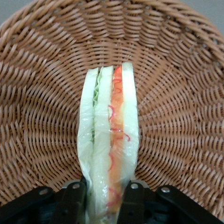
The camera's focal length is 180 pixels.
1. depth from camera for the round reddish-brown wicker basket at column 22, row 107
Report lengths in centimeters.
22.5
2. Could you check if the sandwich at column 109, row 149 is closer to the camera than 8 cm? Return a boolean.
False
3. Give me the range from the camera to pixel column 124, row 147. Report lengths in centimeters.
13.4
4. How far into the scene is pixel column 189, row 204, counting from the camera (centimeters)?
9.5
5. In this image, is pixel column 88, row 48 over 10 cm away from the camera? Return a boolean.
True
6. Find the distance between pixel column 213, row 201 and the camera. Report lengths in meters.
0.184
